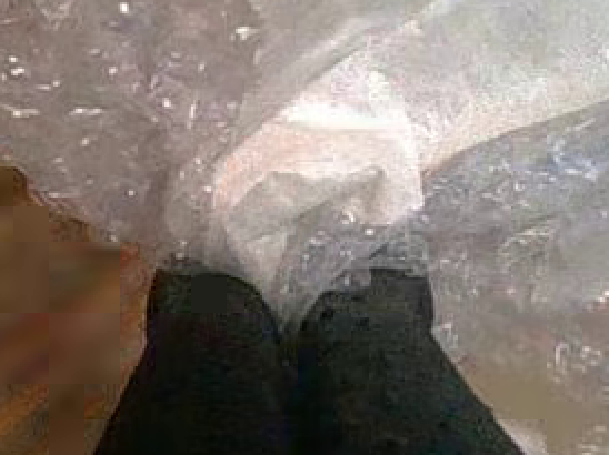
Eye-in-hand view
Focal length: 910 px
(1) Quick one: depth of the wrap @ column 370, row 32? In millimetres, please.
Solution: Its depth is about 92 millimetres.
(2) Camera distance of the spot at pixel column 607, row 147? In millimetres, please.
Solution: The depth is 99 millimetres.
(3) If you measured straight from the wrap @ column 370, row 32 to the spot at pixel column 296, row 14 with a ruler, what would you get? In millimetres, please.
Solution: Just about 8 millimetres.
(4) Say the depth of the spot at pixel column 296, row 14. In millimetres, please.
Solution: 92 millimetres or so.
